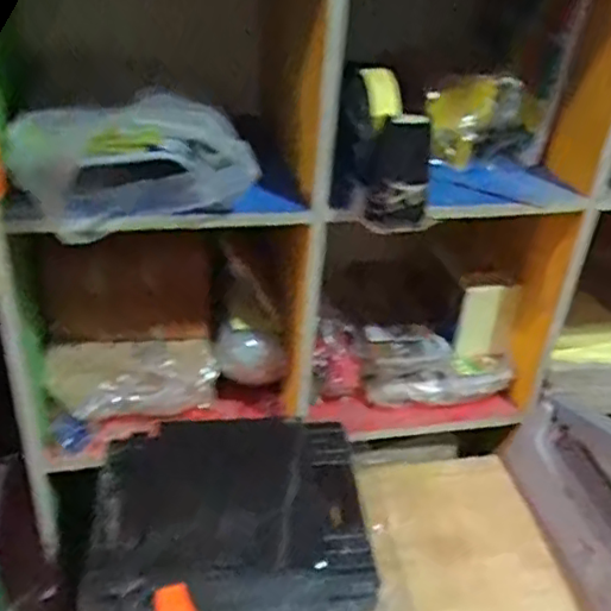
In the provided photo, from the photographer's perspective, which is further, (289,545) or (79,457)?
(79,457)

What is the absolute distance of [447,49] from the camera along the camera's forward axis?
3.300ft

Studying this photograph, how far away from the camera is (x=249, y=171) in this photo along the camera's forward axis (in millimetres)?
627

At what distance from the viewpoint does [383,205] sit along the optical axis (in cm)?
64.9

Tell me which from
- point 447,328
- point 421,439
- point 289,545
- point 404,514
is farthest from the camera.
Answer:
point 447,328

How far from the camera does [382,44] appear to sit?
43.81 inches

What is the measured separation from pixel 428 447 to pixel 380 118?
0.45 m

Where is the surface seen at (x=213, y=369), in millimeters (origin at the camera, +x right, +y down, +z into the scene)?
(-108, 75, 836)

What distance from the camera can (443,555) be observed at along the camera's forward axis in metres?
0.76

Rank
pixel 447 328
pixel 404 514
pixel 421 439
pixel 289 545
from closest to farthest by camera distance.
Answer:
pixel 289 545, pixel 404 514, pixel 421 439, pixel 447 328

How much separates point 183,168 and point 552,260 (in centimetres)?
44.5

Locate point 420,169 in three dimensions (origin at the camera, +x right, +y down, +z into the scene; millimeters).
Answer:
(102, -121, 643)

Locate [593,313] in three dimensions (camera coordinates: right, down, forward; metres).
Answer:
(0.385, 0.011, 0.958)

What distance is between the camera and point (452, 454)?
0.92 meters

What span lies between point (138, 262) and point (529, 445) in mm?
506

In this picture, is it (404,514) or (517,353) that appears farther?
(517,353)

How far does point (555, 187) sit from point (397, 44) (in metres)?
0.44

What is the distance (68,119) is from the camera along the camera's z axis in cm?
64.1

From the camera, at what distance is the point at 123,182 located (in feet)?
2.12

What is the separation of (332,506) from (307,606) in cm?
12.0

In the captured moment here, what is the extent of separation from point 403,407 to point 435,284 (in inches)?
8.13

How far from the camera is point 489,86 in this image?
76.9 centimetres

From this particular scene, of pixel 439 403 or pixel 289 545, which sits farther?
pixel 439 403
